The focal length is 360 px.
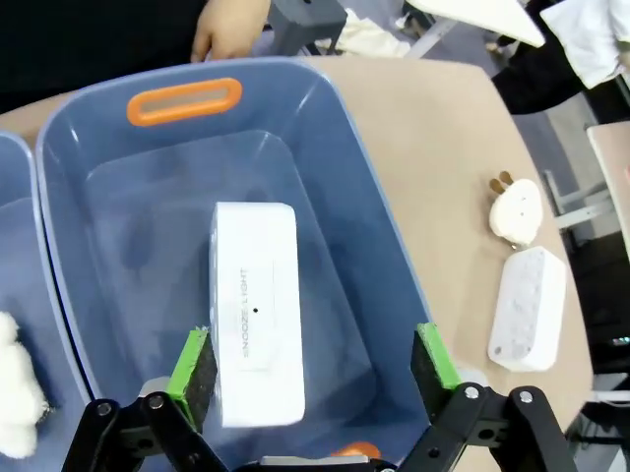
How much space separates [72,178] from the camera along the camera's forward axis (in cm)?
20.7

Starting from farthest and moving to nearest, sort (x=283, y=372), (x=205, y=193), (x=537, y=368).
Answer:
(x=537, y=368) → (x=205, y=193) → (x=283, y=372)

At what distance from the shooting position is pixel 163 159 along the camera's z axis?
263 mm

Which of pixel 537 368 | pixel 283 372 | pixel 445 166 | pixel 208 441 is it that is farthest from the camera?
pixel 445 166

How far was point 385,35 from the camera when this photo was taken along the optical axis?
5.654 feet

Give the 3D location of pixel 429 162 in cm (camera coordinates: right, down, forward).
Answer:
(13.1, -9.0, 38.7)

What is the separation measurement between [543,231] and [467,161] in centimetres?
17.8

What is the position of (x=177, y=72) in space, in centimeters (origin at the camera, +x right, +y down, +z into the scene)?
(-8.7, -10.8, 19.8)

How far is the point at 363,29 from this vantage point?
1665 mm

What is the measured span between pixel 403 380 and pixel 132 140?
0.270 metres

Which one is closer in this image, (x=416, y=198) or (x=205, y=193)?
(x=205, y=193)

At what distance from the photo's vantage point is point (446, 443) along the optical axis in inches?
2.91

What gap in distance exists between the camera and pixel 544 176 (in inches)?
81.25

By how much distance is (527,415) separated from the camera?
0.258 feet

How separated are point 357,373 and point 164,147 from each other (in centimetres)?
24.2

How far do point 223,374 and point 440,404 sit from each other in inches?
4.61

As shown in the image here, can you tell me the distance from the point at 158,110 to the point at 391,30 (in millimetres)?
2051

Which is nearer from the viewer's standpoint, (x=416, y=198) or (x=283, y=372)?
(x=283, y=372)

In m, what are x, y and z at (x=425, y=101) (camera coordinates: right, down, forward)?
(0.141, -0.178, 0.417)

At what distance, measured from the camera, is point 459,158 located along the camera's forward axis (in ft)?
1.351

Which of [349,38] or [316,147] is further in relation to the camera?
[349,38]

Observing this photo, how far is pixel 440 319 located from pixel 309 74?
0.258 m

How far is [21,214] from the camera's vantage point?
20.7cm
